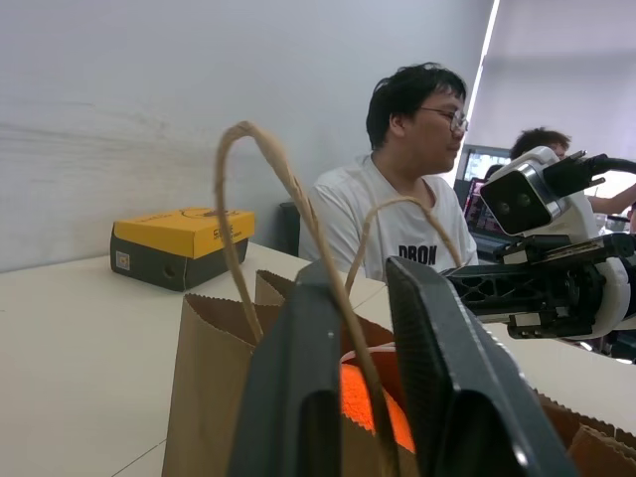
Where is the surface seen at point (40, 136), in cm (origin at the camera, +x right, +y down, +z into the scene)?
(-40.5, -15.1, 56.4)

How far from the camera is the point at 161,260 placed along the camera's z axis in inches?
23.46

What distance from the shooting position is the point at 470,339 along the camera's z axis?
0.212 feet

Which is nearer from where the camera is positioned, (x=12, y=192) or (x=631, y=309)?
(x=631, y=309)

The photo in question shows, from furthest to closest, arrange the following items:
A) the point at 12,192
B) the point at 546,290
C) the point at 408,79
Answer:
the point at 408,79 > the point at 12,192 > the point at 546,290

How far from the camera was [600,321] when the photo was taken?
21.9 centimetres

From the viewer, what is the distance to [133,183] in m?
0.70

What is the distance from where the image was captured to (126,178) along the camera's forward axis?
0.69 m

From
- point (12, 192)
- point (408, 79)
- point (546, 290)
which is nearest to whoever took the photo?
point (546, 290)

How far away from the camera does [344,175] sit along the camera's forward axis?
0.93m

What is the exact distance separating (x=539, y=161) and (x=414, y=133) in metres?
0.70

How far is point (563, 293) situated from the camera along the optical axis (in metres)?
0.22

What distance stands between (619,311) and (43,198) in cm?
70.1

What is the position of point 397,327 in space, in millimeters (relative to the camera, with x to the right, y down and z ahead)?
(17, 19, 83)

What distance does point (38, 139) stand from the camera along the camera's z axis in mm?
562

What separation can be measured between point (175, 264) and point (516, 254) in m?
0.49

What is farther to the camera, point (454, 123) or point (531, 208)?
point (454, 123)

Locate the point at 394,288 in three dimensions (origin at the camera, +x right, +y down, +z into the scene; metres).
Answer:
(0.017, 0.011, 0.089)

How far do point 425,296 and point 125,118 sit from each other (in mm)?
732

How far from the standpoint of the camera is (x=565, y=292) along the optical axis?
219mm

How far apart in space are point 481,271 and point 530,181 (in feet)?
0.19

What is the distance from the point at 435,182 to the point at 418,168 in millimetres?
85

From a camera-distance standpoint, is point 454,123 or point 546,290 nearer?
point 546,290
